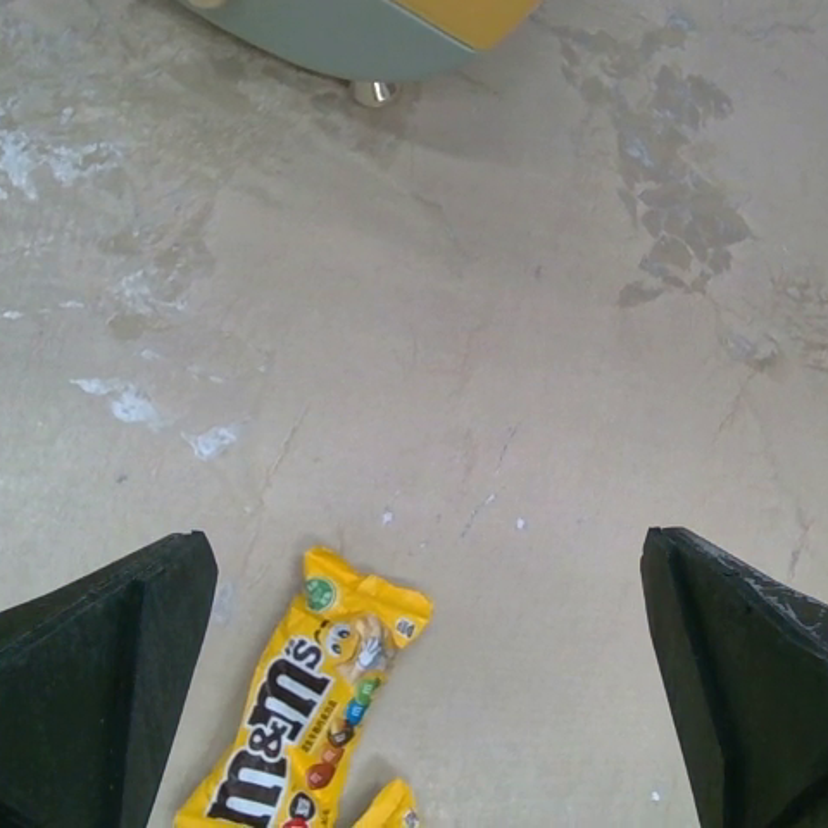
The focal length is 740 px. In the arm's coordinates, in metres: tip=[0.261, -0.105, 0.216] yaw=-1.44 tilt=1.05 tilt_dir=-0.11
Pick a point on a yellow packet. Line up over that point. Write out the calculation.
Yellow packet: at (271, 785)
Going straight down, the gripper lands at: (276, 549)
Gap right in the image ~ -0.001 m
Gap up in the image ~ -0.097 m
Image right, in the arm's axes = (cos(yaw), sin(yaw)) = (cos(-1.44), sin(-1.44)) = (0.130, -0.991)
Image up, in the arm's axes = (-sin(yaw), cos(yaw)) = (0.991, 0.130)
Move = gap right * image right + gap up * image up = -0.001 * (0.130, -0.991) + (-0.097) * (0.991, 0.130) = (-0.096, -0.012) m
New position = tip + move = (0.261, -0.105) + (-0.096, -0.012) = (0.165, -0.117) m
Length of the move = sqrt((-0.096)**2 + (-0.012)**2) = 0.097 m
Lined up to begin with (within 0.02 m)? 0.097 >= 0.02, so no
